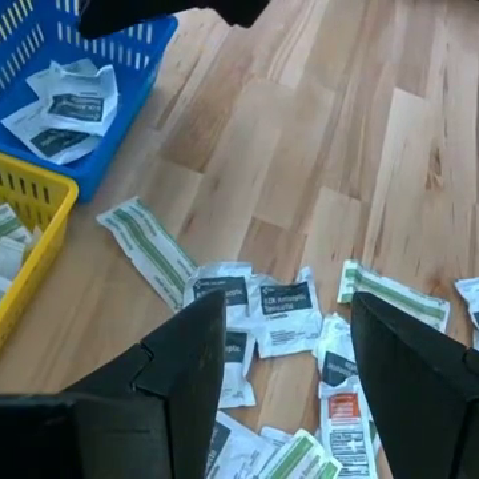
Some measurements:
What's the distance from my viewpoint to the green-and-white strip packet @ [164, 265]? 28.3 centimeters.
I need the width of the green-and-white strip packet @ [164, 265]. 3.0 centimeters.
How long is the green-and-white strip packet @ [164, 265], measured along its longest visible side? 7.1 centimeters.
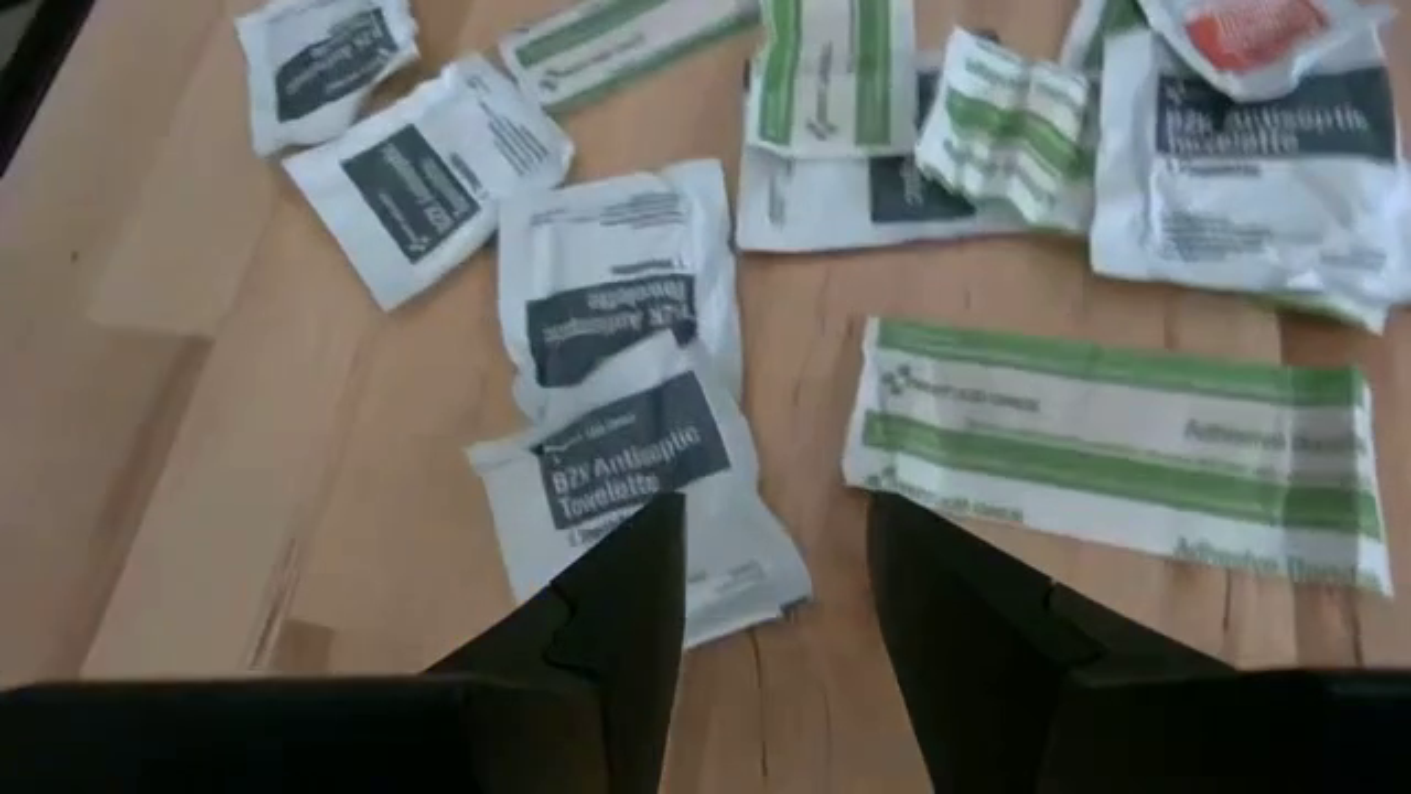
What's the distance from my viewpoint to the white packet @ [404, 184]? 16.9 centimeters.
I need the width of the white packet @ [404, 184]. 5.5 centimeters.
